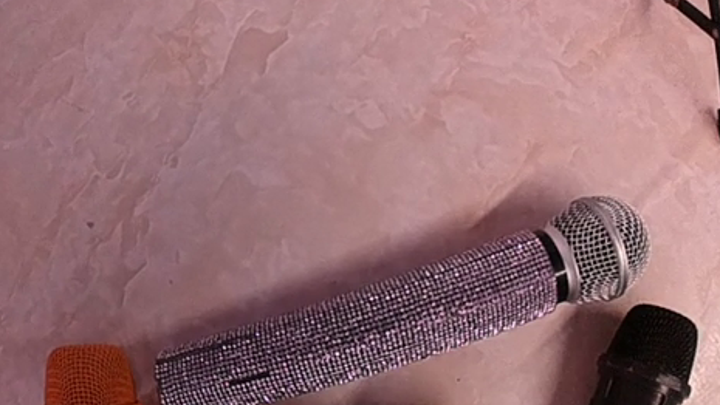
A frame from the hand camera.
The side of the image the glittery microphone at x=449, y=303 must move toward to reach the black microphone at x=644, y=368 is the right.
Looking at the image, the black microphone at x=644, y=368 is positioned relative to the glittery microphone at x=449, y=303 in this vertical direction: down.
